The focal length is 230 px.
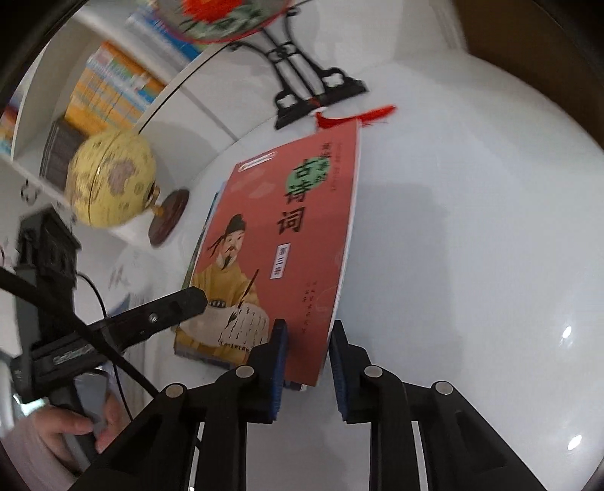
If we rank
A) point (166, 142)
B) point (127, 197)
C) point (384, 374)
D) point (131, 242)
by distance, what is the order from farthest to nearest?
point (131, 242) > point (166, 142) > point (127, 197) > point (384, 374)

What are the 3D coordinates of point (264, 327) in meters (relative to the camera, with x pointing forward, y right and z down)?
(0.150, -0.027, 0.040)

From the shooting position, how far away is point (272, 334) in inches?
4.33

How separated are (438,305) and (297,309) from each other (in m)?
0.088

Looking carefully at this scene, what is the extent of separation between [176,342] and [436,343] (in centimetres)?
23.7

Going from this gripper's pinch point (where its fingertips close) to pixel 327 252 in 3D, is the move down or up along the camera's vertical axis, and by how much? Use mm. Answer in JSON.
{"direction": "up", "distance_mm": 46}

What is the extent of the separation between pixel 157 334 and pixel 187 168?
1.177 ft

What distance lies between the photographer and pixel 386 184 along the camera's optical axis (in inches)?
7.10

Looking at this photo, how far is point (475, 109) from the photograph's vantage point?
0.514 feet

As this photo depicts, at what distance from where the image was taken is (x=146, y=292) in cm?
35.4

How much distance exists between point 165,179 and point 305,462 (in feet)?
1.866

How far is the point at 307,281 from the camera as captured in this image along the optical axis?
0.483 feet

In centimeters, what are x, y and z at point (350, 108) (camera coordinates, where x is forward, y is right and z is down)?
(25.6, 6.1, -21.2)

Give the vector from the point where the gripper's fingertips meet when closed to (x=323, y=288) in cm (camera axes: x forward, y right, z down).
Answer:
(1.0, 1.0, -2.4)

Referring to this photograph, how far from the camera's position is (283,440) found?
0.440ft

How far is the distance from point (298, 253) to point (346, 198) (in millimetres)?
52

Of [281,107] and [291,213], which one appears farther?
[281,107]

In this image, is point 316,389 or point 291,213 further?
point 291,213

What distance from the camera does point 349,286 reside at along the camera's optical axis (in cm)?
16.1

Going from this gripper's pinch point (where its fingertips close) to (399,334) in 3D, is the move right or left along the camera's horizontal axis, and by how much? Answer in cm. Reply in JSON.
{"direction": "right", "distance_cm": 5.7}

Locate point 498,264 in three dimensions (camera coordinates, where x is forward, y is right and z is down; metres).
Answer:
(0.110, 0.122, -0.001)

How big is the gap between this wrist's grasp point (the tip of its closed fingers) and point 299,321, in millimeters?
10

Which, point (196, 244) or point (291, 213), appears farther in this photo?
point (196, 244)

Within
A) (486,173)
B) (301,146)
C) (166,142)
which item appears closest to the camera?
(486,173)

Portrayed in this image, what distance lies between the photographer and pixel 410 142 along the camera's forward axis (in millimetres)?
184

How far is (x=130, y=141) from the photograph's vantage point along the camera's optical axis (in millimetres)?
265

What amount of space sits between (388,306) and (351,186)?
0.291 feet
